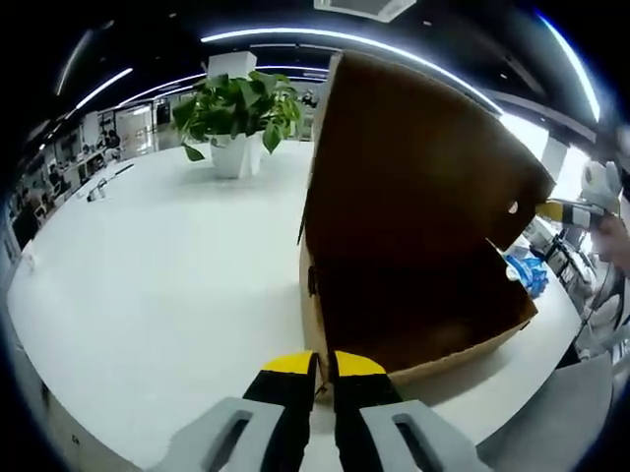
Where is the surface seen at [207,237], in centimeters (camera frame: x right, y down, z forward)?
(-19.5, -3.2, 30.5)

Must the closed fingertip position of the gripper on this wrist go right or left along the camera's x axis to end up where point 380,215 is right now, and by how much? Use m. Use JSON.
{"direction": "right", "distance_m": 0.062}

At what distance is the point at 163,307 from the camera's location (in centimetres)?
19.8

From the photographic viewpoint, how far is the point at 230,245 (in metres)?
0.30

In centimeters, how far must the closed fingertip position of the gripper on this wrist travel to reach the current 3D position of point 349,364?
3.8

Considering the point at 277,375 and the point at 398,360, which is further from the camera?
the point at 398,360

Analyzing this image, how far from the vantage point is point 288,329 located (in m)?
0.21

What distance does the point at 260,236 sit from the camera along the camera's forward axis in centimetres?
32.6

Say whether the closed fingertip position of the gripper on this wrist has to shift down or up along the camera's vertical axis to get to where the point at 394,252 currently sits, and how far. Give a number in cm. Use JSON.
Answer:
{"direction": "up", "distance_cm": 5.6}

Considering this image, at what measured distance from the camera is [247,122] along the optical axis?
14.52 inches

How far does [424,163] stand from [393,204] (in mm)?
56

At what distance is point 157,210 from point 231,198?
0.18 meters

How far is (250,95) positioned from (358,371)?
1.520 feet

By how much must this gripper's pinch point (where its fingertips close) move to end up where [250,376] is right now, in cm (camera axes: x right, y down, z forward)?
(-6.9, 6.5, 4.3)

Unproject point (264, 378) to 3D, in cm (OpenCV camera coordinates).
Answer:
(-2.6, 5.2, 7.5)

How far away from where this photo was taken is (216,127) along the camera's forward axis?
1.118ft

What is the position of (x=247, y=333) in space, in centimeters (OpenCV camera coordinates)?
(-8.3, 8.3, 20.2)

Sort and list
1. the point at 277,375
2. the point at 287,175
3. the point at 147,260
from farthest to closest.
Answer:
1. the point at 287,175
2. the point at 147,260
3. the point at 277,375

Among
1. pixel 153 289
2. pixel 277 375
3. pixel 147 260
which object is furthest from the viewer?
pixel 147 260

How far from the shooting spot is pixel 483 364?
194 millimetres

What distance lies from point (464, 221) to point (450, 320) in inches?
5.09

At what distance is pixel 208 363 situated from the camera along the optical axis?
0.17 m

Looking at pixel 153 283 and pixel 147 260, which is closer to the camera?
pixel 153 283

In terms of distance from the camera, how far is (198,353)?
17.0 cm

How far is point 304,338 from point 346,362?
12.5cm

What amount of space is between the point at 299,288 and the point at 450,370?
0.22 m

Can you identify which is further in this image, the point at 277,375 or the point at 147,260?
the point at 147,260
